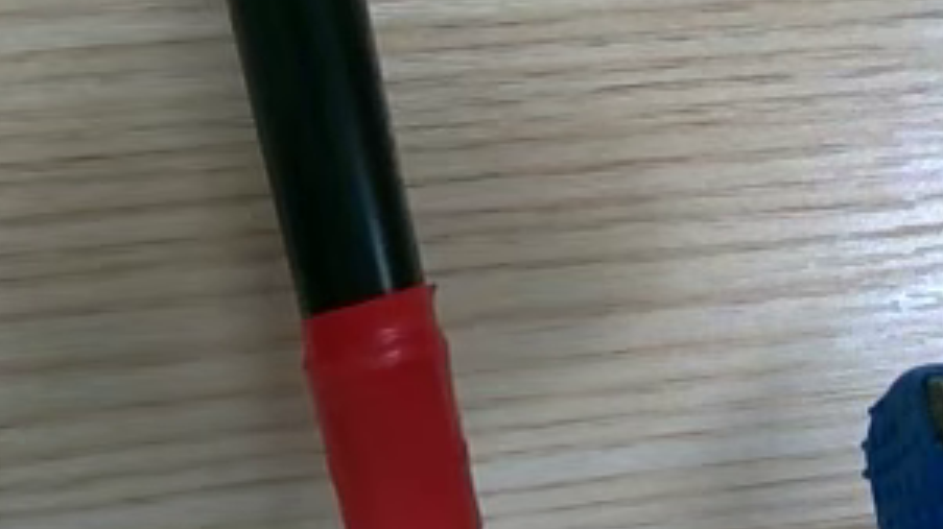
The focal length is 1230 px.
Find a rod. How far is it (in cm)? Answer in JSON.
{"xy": [299, 29], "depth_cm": 10.0}
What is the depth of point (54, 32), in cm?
12.6
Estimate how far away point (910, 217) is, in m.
0.154
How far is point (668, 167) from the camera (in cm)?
14.4
